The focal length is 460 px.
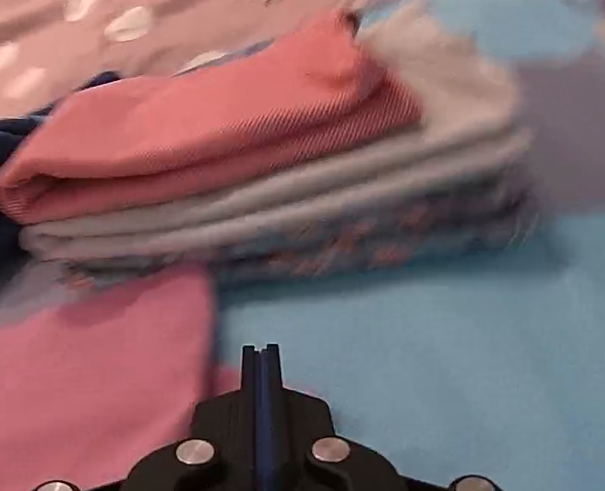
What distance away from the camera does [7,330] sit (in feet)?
0.703

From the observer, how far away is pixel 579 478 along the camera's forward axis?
0.376 feet

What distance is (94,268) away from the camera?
7.81 inches

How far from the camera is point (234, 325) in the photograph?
184mm

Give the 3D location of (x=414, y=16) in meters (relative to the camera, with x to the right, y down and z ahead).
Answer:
(0.075, -0.148, 0.269)

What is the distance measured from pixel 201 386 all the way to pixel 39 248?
0.103 meters

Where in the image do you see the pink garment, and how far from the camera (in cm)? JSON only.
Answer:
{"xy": [7, 415], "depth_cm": 17.4}

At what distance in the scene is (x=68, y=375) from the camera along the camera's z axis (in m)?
0.179

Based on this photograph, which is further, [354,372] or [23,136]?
[23,136]

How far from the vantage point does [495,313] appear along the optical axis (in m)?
0.163

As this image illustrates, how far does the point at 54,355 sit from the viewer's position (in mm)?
188

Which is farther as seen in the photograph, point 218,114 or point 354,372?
point 218,114

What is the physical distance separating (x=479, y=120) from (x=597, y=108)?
16.3 cm

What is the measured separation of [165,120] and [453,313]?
0.141 metres

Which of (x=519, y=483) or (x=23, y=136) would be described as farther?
(x=23, y=136)

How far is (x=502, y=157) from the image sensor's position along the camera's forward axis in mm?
158

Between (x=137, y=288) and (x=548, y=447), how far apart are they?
17.5 cm

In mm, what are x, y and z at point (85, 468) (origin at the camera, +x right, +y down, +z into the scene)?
(-82, 86, 148)
